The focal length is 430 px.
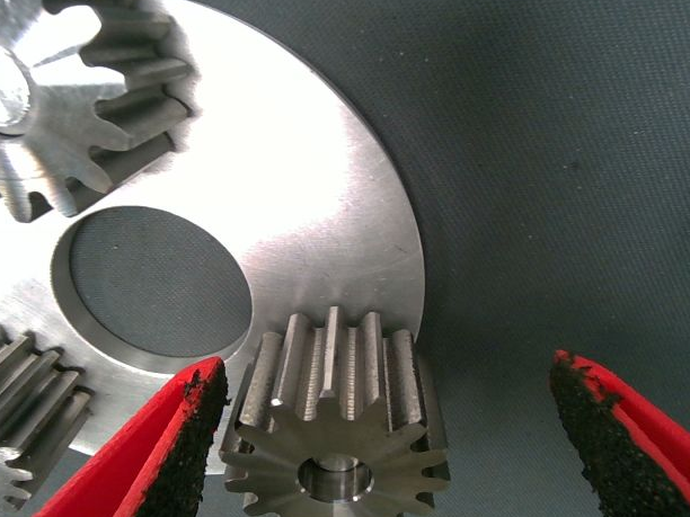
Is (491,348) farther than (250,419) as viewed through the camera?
Yes

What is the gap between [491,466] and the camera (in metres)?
0.146

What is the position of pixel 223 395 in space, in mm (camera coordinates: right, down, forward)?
(-28, 31, 99)

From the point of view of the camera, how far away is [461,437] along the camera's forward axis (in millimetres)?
140

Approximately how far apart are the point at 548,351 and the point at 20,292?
0.144m

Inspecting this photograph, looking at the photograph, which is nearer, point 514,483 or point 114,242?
point 114,242

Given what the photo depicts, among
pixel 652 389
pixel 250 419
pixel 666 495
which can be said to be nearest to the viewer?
pixel 666 495

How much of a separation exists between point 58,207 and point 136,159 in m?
0.015

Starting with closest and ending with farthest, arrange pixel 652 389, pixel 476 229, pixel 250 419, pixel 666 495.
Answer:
pixel 666 495 → pixel 250 419 → pixel 476 229 → pixel 652 389

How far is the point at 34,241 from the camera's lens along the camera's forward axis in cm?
10.6

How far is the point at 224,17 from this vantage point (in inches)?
3.24

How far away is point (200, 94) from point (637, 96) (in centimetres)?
9.6

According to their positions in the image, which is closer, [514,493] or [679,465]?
[679,465]

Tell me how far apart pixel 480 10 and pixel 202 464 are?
108mm

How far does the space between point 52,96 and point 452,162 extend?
0.254ft

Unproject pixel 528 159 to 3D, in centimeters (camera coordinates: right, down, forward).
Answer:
(4.3, -2.3, 10.0)

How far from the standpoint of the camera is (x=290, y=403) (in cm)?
8.5

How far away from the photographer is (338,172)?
0.315 ft

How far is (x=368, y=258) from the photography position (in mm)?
105

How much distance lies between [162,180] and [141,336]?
0.051 metres

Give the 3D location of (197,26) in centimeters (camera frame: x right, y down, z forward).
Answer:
(-2.8, -4.5, 8.3)

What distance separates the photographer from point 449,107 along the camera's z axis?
0.095 meters

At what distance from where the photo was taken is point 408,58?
9.1 cm
